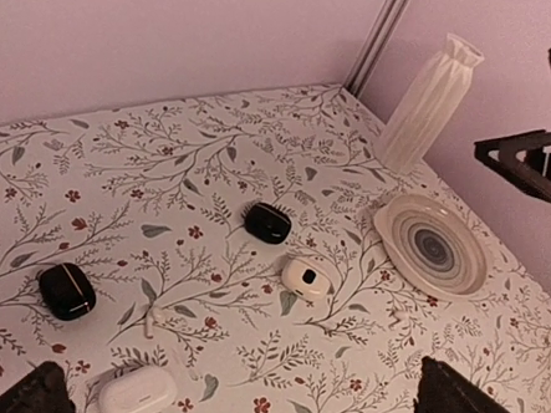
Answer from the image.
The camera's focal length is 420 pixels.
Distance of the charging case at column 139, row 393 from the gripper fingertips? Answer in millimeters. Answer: About 247 millimeters.
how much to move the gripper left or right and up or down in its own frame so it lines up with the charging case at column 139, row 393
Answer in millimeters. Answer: Left by 81 millimeters; down by 194 millimeters.
